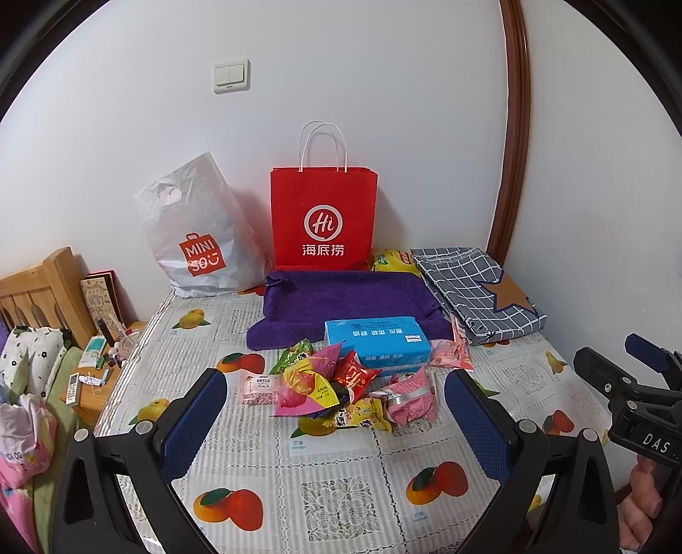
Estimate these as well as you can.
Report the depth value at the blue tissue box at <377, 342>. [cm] approx. 37.7 cm
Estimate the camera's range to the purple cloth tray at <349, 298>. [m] approx. 0.580 m
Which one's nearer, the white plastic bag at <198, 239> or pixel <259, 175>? the white plastic bag at <198, 239>
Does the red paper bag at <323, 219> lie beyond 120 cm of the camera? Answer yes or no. no
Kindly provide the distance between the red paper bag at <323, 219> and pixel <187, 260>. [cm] approx. 31.9 cm
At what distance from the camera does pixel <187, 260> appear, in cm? approx. 51.2 cm
